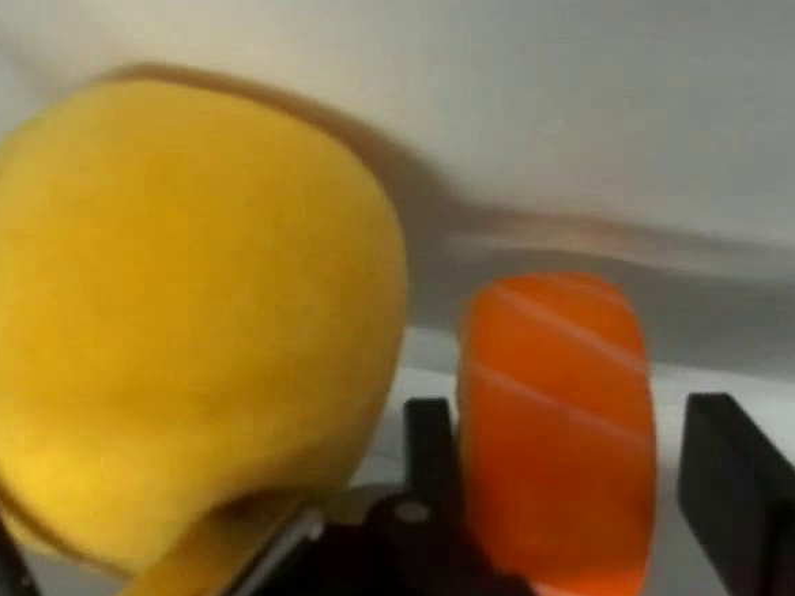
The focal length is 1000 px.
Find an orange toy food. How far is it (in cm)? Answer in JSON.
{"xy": [553, 363], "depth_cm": 15.1}
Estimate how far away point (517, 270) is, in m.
0.167
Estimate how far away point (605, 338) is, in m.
0.153
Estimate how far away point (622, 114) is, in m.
0.119
